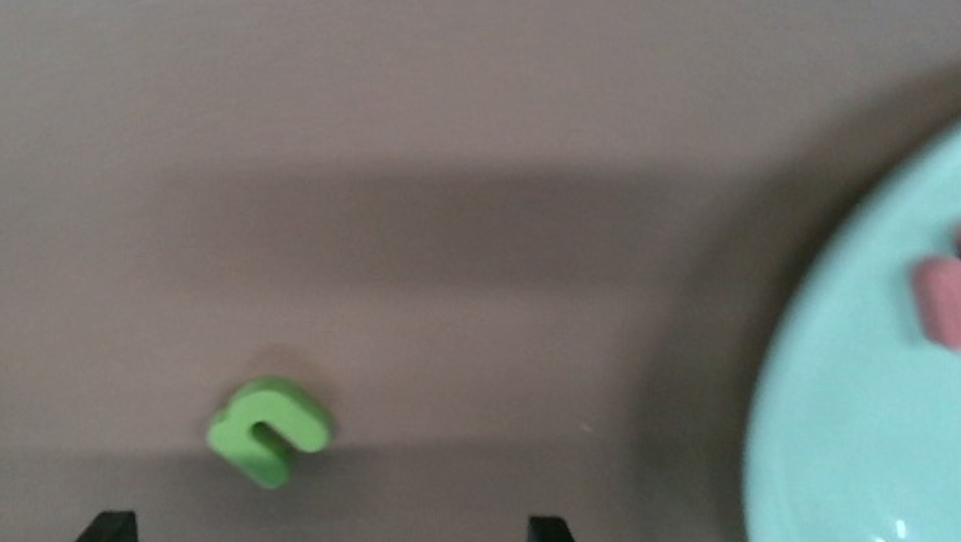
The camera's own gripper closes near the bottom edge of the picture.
[request] To aim at the blue plate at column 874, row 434, where should the TCP go, across and up or down? Reply in plain English.
[reply] Approximately 5.7 inches right and 0.4 inches up.
[request] How far forward is the blue plate, measured from the fingertips along where the gripper points? Reply in plain English.
[reply] Still 1.5 inches.
